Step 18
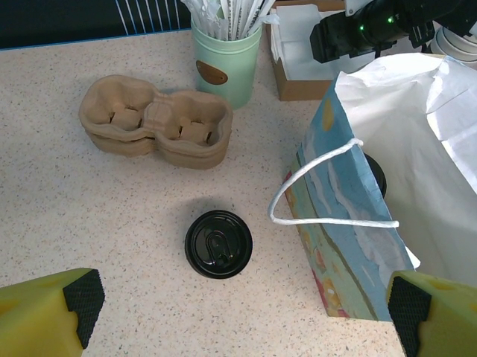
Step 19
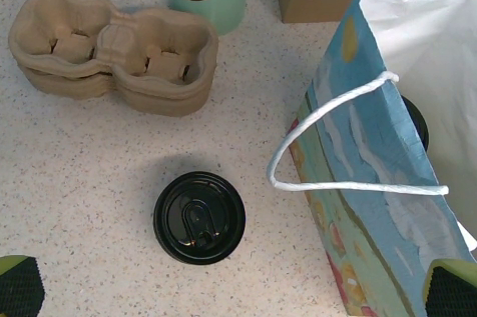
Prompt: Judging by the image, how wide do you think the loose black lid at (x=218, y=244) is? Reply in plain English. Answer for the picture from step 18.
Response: The loose black lid at (x=218, y=244) is approximately 9.1 cm in width.

